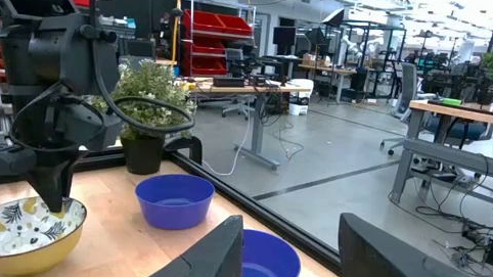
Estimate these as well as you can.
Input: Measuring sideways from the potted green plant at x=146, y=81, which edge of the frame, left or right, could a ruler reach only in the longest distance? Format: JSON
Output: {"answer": "right"}
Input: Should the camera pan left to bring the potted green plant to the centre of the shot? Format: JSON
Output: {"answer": "yes"}
